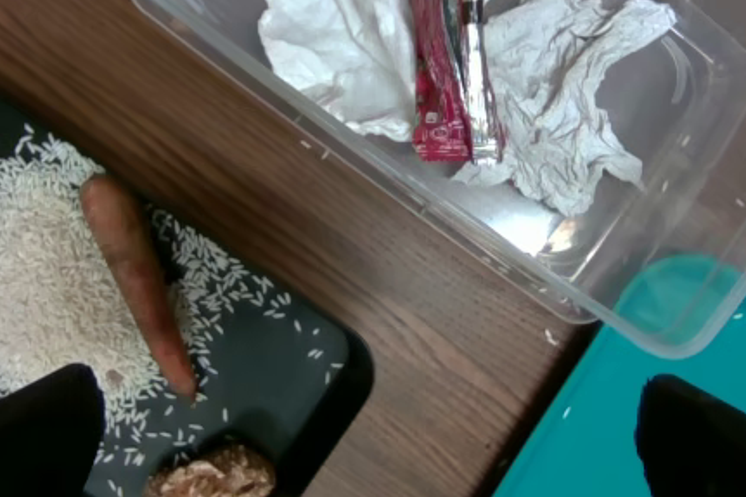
**What would it take, sideways and vertically, for the arm to point at the crumpled napkin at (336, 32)?**
left by 1.9 centimeters / up by 2.1 centimeters

**What's the distance between the gripper's fingertips and the carrot?**
21.7 centimeters

**how far ahead along the gripper direction is the crumpled napkin**
22.8 centimeters

